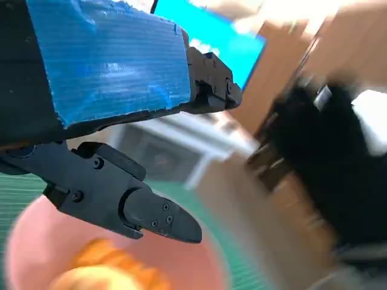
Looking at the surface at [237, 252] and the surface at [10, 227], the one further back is the surface at [237, 252].
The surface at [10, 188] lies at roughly 33.6 cm from the camera.
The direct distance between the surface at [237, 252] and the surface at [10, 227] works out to 38.8 cm.
